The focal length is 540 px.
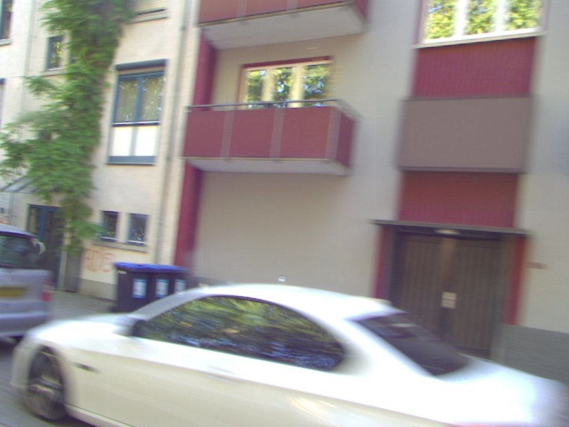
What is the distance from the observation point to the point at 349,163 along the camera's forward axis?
35.6 ft

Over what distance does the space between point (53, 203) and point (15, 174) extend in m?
2.57

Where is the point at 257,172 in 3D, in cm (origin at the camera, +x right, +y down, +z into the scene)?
(-61, -87, 1219)

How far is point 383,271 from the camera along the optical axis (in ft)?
34.7

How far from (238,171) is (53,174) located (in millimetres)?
4370

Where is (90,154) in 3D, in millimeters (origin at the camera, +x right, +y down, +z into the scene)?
(-5150, -1489, 14324)

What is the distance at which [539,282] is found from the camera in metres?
9.27

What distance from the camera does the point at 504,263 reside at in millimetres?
9796

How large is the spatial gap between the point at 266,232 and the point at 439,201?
12.4 ft

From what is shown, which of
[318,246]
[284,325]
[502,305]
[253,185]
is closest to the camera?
[284,325]

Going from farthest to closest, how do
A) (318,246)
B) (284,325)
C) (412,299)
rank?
(318,246)
(412,299)
(284,325)

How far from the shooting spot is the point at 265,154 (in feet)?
35.9

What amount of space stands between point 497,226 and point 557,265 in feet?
3.98

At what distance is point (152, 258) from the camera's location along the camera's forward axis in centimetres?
1291

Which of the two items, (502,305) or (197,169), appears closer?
(502,305)

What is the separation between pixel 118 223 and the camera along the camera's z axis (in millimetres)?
15473

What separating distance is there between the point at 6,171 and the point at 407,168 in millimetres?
9737

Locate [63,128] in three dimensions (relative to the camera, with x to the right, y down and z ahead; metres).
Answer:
(-5.56, -2.04, 13.61)

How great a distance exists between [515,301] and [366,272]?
9.00 ft

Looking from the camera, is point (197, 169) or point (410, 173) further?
point (197, 169)

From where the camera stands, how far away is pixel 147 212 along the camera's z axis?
13176 mm

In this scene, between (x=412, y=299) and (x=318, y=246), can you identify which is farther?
(x=318, y=246)

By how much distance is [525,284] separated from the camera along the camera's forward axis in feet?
30.7
